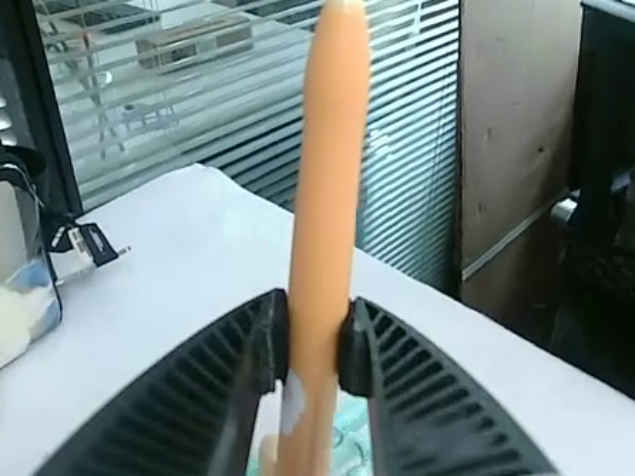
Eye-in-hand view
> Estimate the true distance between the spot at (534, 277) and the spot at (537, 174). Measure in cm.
23.9
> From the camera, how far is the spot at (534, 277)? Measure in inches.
52.8
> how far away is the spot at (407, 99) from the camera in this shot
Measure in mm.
1030
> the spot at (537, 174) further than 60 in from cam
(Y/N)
N
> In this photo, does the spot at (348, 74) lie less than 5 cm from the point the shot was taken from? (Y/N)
N
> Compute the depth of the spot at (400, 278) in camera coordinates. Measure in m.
0.617
